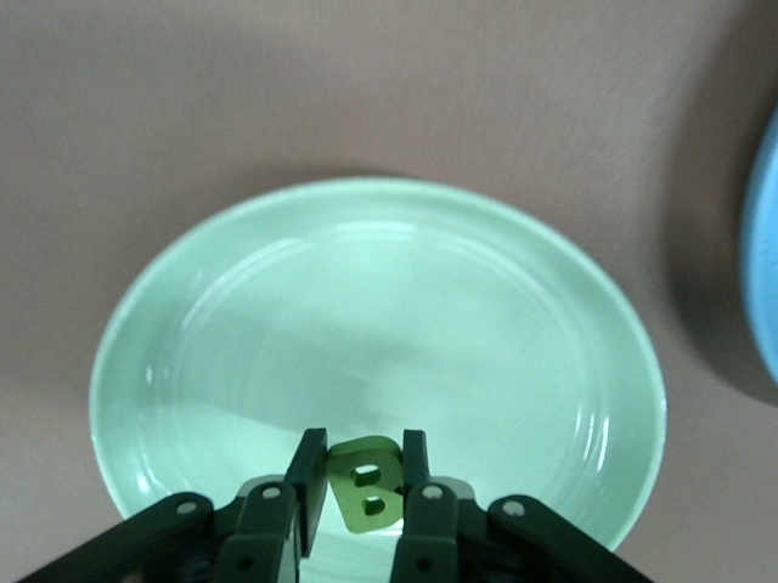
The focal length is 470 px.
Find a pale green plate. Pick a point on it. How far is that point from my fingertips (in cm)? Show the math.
Where the fingertips would meet: pixel (363, 474), depth ≈ 16.4 cm
Pale green plate: pixel (355, 306), depth ≈ 16.6 cm
Forward = object depth - fingertip depth = 16.6 - 16.4 = 0.2 cm
Right of the fingertips ≈ -0.3 cm
Down from the fingertips ≈ -5.9 cm
Total distance = √(forward² + right² + down²) = √(0.2² + (-0.3)² + (-5.9)²) = 5.9 cm
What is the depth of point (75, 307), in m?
0.17
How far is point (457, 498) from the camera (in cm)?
12.1
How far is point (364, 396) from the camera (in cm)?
18.0
